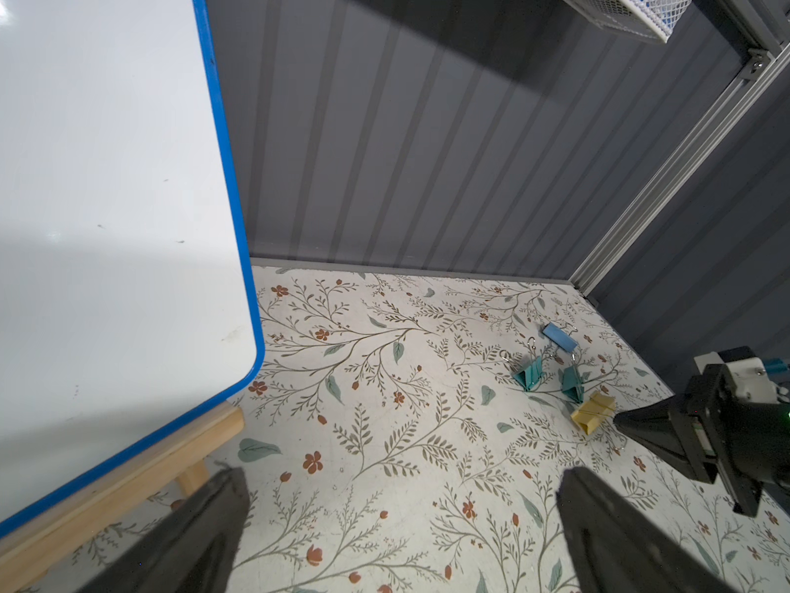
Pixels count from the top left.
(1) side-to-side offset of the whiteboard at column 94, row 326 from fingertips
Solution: My estimate is 12.8 cm left.
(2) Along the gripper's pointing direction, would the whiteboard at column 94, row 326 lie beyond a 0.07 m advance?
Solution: nope
